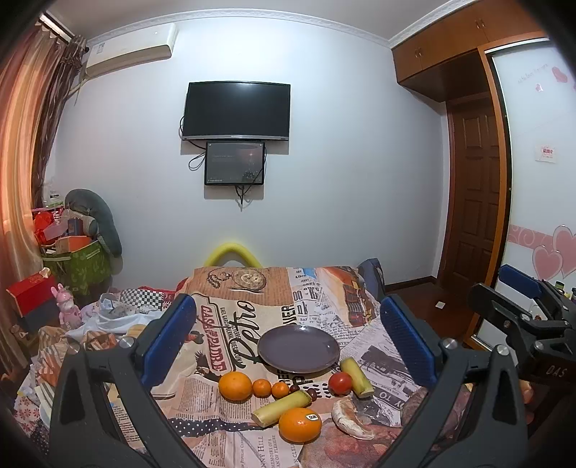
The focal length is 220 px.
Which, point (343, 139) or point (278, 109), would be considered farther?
point (343, 139)

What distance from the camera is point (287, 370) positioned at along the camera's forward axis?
0.386m

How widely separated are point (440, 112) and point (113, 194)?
3.179 meters

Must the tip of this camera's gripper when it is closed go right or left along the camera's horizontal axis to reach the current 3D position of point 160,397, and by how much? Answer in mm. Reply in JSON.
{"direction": "left", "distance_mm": 251}

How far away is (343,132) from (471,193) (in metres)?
1.384

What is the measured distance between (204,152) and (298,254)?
100.9cm

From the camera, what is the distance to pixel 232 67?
1267mm

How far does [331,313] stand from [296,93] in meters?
1.506

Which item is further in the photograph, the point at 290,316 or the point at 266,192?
the point at 266,192

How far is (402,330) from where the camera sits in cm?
9.0

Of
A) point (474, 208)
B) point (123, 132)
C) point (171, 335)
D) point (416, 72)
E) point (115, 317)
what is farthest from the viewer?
point (474, 208)

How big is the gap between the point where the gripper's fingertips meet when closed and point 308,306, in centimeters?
58.9

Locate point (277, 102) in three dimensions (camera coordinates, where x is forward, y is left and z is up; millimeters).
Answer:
(1344, 80, 900)

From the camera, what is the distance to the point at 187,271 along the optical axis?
1492mm

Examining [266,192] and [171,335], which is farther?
[266,192]

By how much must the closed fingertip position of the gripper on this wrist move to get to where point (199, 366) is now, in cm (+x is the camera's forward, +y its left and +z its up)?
(24.6, 18.6, -24.8)

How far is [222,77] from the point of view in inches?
50.10

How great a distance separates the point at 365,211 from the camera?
1.733m

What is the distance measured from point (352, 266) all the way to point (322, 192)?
0.679 metres

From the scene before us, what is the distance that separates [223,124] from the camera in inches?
50.83

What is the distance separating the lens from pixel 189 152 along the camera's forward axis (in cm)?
134.3

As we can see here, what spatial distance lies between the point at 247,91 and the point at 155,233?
1.191 meters

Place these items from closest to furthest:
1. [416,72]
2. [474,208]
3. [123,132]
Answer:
[123,132] → [416,72] → [474,208]

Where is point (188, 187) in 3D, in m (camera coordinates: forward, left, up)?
(1.389, 0.690, 0.307)

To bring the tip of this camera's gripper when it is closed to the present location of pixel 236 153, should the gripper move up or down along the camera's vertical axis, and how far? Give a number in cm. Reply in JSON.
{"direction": "up", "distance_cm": 54.7}

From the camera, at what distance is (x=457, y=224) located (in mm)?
1770

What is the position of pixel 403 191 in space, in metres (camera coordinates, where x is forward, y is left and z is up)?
(1.788, -1.034, 0.369)
